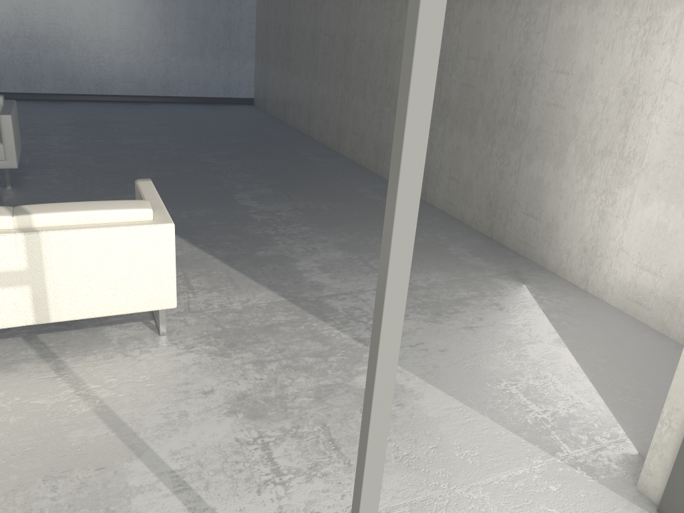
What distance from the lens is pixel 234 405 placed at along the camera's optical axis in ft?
8.11

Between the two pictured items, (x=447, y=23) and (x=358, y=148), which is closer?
(x=447, y=23)

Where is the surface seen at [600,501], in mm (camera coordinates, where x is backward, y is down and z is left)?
(-2127, 879, -929)

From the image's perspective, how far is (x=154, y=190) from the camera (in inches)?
125

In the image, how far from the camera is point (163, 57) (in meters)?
9.38

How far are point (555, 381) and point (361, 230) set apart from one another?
7.08ft

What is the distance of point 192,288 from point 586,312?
7.73ft

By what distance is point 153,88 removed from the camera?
9.50 meters

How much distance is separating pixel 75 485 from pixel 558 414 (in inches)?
76.6

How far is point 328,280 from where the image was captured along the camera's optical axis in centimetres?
372

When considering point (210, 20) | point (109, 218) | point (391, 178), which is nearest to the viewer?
point (391, 178)

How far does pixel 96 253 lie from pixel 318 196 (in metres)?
2.97

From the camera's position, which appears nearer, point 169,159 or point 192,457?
point 192,457

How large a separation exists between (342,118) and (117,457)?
217 inches

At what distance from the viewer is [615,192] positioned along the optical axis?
3610 millimetres

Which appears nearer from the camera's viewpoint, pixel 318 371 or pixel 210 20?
pixel 318 371

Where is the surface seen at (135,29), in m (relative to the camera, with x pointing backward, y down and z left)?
(-9.07, -3.48, 3.17)

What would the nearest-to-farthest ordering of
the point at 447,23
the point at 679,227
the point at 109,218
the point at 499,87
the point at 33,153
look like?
the point at 109,218
the point at 679,227
the point at 499,87
the point at 447,23
the point at 33,153

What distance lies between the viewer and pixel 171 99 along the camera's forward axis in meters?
9.67

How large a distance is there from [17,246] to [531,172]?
3.29 metres

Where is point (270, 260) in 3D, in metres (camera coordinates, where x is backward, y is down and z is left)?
(-3.94, 0.02, 0.47)

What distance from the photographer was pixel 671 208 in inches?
129

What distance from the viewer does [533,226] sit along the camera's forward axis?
4281mm
